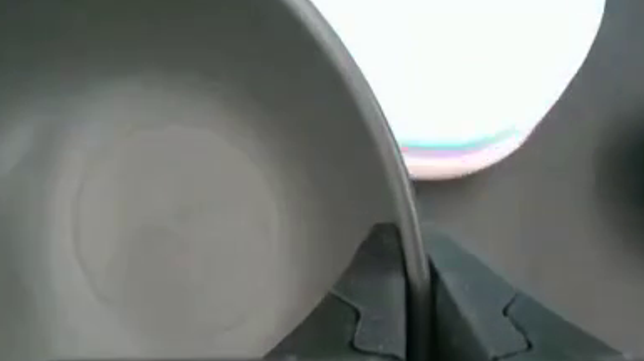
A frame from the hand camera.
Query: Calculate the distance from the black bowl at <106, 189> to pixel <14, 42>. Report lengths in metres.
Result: About 0.041 m
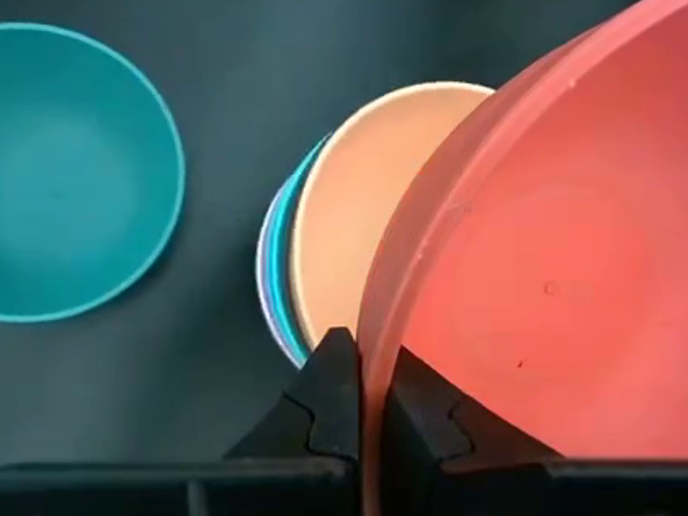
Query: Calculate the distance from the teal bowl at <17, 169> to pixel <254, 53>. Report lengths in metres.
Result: About 0.170 m
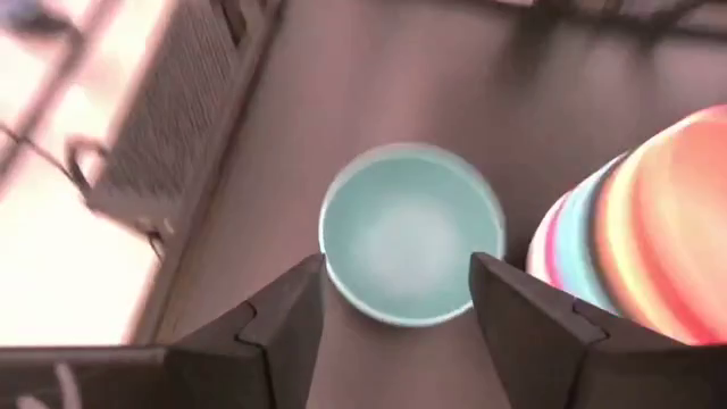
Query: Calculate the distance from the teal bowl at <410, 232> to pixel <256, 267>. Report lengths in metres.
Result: About 0.150 m
